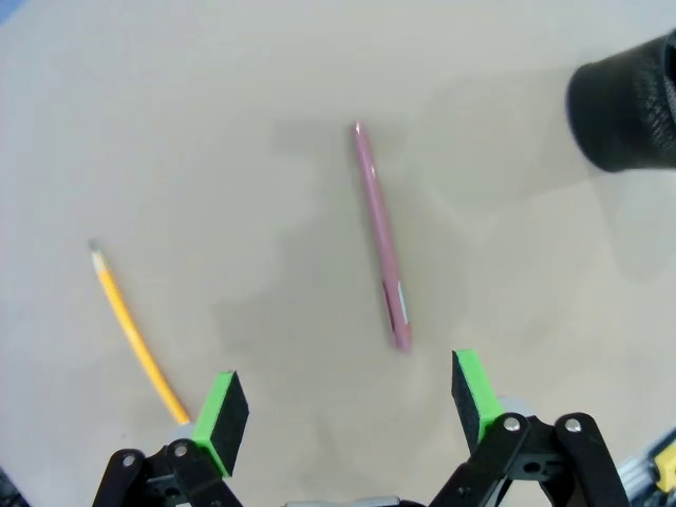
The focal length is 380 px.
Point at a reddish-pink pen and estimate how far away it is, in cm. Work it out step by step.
Position in the image: (364, 153)
Edge pixels: (360, 123), (404, 350)
Span in the image = √((404 - 360)² + (350 - 123)²) = 231 px
True span ≈ 14.4 cm
Distance = focal length · true span / span in the image = 380 · 14.4 / 231 = 23.7 cm
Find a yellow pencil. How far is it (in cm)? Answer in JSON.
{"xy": [104, 275], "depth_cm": 22.6}
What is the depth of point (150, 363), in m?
0.237
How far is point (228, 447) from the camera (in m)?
0.111
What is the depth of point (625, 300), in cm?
24.0
